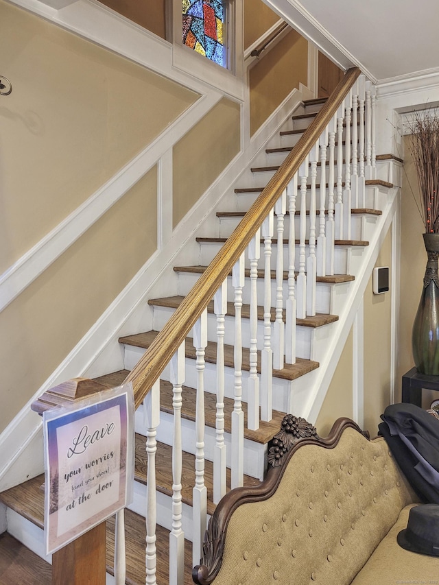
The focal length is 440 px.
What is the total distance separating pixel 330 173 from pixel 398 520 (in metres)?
1.78

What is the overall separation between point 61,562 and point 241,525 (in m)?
0.60

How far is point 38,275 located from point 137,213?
2.47 feet

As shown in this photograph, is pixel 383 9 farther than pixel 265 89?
No

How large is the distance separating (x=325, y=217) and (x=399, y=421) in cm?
116

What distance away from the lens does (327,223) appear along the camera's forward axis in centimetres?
240

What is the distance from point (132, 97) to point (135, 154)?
1.07ft

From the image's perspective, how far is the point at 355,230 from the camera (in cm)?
263

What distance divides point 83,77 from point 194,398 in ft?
5.71

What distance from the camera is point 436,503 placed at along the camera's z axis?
214cm

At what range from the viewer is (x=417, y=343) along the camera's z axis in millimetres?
2691

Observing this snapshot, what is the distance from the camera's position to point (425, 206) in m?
2.70

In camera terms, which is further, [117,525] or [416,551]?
[416,551]

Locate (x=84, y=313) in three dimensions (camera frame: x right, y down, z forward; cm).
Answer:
(-72, 11, 236)

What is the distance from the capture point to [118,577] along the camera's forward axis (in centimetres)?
115

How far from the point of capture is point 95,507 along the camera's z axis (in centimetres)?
99

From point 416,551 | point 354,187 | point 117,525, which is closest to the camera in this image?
point 117,525

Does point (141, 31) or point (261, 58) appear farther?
point (261, 58)

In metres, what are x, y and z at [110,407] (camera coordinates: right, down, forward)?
(-0.25, 0.27, 1.02)

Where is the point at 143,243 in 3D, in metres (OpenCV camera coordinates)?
(-0.46, -0.30, 2.68)

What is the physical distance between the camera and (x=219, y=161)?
3.24 metres

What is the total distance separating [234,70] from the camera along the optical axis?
3.35 m

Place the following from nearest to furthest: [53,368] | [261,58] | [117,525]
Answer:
[117,525]
[53,368]
[261,58]
